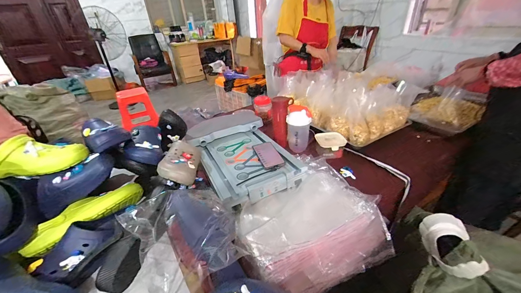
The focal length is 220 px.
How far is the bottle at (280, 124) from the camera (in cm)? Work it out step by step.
Edges: (282, 96), (276, 142)
Real size ≈ 19.9 cm
Size in pixels = √((282 - 276)² + (142 - 96)²) = 46 px
Depth = focal length × real size / size in pixels = 220 × 19.9 / 46 = 95.2 cm
